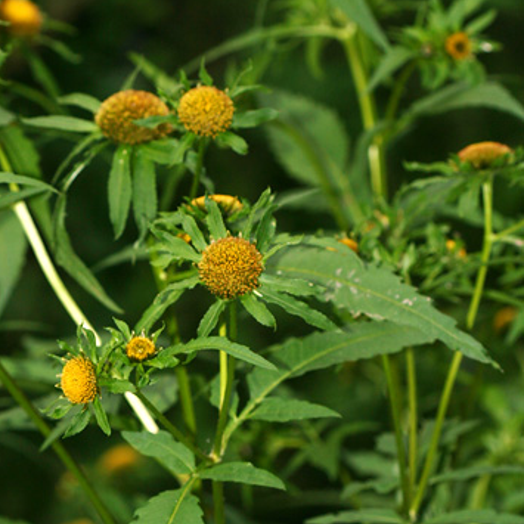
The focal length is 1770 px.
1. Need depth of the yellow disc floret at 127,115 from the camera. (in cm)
around 44.2 centimeters
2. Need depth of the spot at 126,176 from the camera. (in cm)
around 44.4 centimeters
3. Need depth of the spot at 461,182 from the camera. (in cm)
around 47.4 centimeters
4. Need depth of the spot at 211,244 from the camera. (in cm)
around 39.9 centimeters
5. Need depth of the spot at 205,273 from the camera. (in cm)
around 39.5 centimeters
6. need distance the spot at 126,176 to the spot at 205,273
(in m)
around 0.060 meters
